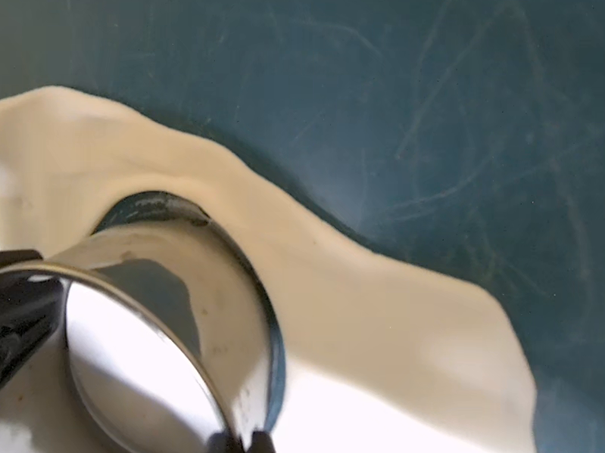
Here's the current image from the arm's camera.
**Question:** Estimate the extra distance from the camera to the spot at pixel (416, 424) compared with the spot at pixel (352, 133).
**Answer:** 0.9 inches

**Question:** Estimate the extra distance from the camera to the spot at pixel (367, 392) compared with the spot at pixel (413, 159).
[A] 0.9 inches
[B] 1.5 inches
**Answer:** A

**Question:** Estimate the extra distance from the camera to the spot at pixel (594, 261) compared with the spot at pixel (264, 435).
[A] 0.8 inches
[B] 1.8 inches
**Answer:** A

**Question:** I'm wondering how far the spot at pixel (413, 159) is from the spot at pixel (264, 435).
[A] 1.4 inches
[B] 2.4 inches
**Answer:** B

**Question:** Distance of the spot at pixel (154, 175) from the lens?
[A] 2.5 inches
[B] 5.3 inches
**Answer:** B

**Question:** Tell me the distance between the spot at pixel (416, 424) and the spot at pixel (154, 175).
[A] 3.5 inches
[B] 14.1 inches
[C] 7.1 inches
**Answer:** A

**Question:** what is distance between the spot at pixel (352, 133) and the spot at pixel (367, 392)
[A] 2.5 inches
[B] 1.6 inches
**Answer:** A

